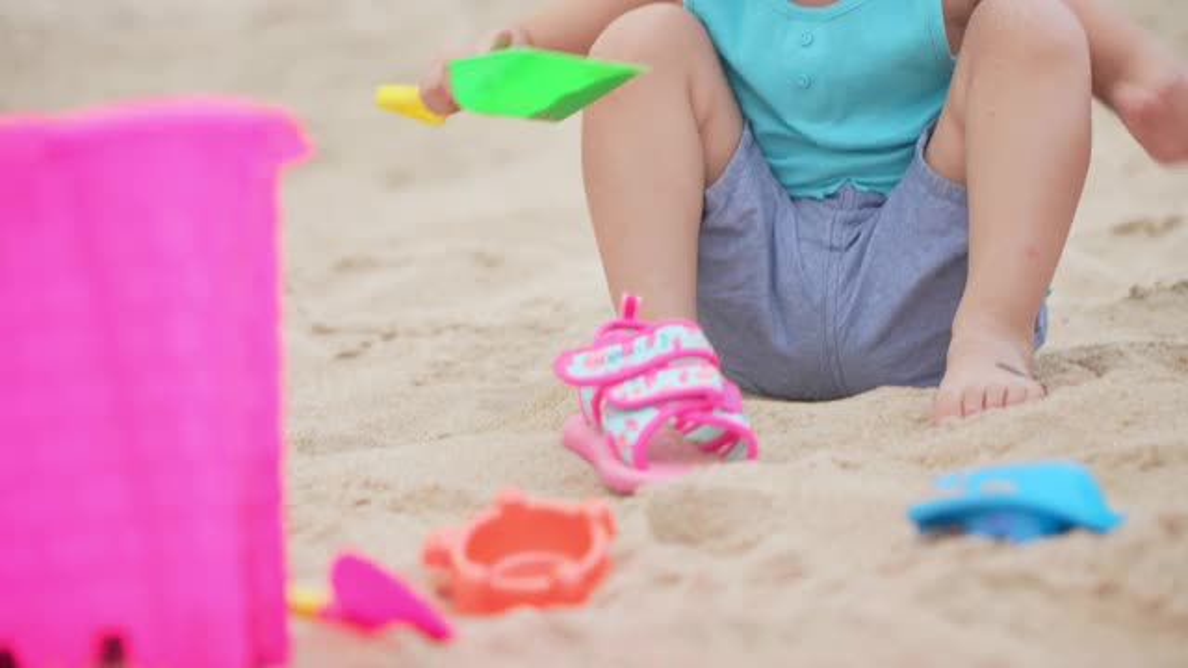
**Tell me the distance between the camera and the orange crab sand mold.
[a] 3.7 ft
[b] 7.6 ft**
a

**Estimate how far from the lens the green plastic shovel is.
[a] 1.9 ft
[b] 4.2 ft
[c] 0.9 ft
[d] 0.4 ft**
b

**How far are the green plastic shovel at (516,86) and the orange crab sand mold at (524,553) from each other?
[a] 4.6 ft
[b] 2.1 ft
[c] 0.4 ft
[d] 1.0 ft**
d

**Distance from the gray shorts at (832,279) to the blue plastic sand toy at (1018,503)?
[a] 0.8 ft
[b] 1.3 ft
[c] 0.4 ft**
b

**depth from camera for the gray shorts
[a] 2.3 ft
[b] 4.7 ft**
b

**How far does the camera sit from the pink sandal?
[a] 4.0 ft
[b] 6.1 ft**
a

